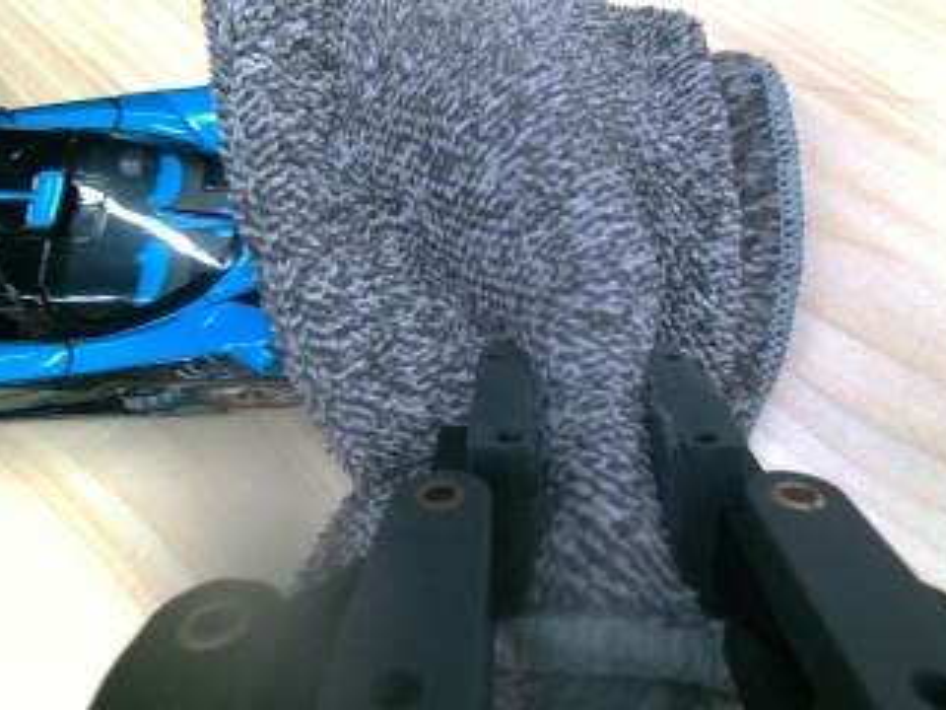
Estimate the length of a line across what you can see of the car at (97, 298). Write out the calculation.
Physical size ≈ 6.3 cm
Endpoints: (97, 99), (97, 412)
Apparent size = 412 − 99 = 313 px
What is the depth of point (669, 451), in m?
0.077
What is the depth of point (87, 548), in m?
0.127
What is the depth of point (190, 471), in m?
0.131
